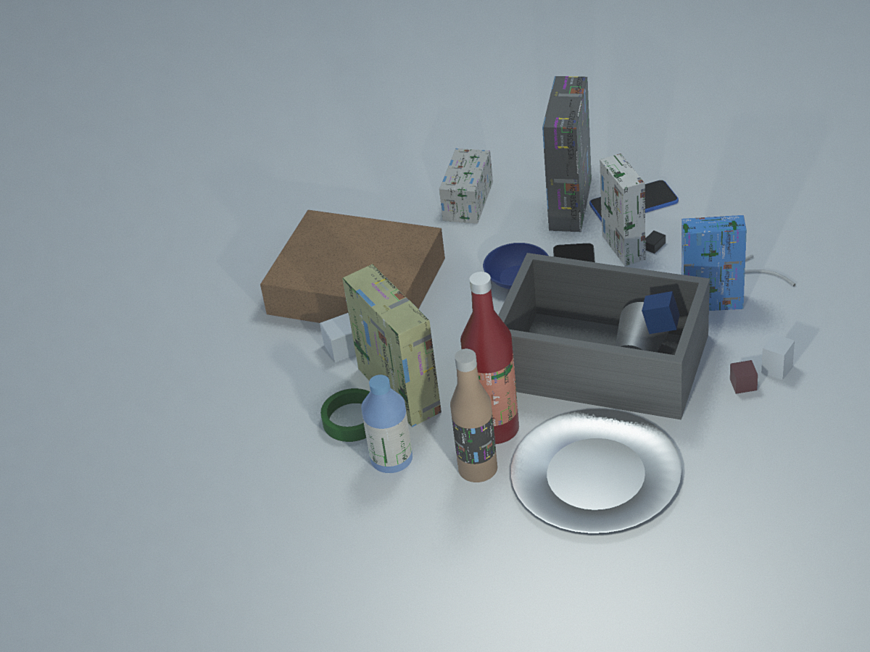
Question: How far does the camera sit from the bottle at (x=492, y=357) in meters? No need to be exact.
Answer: 2.3 m

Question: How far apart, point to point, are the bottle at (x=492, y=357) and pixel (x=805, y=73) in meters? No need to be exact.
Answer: 1.2 m

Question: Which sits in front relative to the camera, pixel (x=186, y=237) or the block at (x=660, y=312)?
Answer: The block at (x=660, y=312)

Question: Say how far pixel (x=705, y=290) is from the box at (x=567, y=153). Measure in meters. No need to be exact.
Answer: 0.4 m

